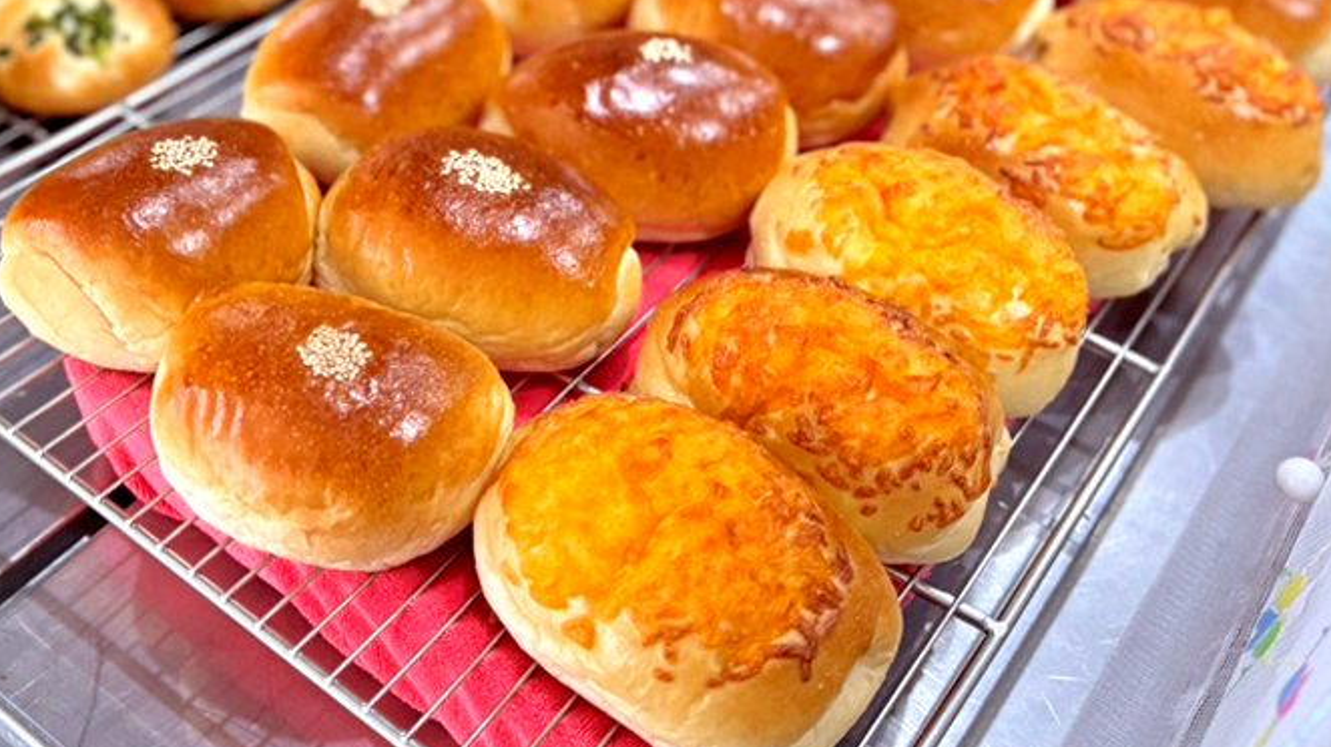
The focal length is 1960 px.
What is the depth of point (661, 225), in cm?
56.4
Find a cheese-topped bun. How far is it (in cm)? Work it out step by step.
Position in the image: (687, 585)
Opposite edges: (510, 456), (860, 713)
Span in pixels = √((860 - 510)² + (713 - 456)²) = 434 px
Actual span ≈ 10.0 cm
Depth = focal length · actual span / span in pixels = 1960 · 10.0 / 434 = 45.2 cm
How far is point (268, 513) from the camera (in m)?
0.474
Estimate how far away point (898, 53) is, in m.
0.612
